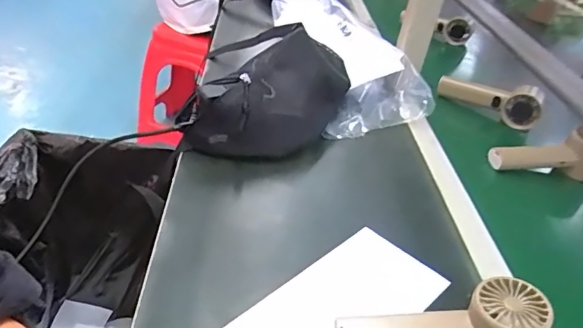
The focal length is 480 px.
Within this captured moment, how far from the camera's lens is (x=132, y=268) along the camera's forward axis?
3.218 feet

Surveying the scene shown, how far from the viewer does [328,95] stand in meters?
0.643

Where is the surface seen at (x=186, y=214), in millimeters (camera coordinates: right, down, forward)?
(-110, 53, 506)

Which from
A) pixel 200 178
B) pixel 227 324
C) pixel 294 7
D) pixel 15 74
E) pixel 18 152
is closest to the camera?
pixel 227 324

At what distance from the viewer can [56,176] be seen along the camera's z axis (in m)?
0.799

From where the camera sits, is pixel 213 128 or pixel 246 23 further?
pixel 246 23

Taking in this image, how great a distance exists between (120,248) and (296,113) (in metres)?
0.524

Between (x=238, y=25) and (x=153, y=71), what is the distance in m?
0.740

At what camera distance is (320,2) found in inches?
34.19

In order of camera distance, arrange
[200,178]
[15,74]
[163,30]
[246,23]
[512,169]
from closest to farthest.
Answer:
[200,178]
[512,169]
[246,23]
[163,30]
[15,74]

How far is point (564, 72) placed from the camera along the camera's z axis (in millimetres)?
970

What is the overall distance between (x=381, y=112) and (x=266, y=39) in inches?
9.48

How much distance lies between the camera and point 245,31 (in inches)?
39.82

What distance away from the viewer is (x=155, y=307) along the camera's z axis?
0.398 metres

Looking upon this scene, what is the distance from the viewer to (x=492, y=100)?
0.758 metres

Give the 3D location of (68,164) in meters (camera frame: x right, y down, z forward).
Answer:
(-0.366, 0.001, 0.791)

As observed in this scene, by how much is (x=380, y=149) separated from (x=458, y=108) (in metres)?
0.233

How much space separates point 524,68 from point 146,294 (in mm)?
909

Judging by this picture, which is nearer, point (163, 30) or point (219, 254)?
point (219, 254)

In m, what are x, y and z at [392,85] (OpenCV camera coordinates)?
(0.153, -0.119, 0.729)

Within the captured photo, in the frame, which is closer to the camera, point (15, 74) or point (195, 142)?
point (195, 142)

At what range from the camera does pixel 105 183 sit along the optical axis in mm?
852

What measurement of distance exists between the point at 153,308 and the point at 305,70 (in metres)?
0.396
